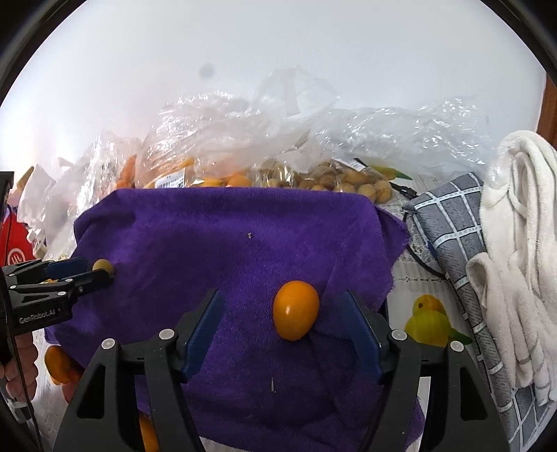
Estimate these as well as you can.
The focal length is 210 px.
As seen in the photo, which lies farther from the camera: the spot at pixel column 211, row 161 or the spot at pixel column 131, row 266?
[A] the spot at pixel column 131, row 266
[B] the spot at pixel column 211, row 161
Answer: B
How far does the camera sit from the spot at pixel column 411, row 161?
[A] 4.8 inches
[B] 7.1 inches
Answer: B
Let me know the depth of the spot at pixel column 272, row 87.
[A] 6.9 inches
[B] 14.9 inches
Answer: A
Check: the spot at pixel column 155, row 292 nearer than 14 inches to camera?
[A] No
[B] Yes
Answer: B
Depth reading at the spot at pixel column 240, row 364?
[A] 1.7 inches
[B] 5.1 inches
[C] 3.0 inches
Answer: B
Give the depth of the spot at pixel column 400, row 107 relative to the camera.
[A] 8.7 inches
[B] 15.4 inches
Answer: A
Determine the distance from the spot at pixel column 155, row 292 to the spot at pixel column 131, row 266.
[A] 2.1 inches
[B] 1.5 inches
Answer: A
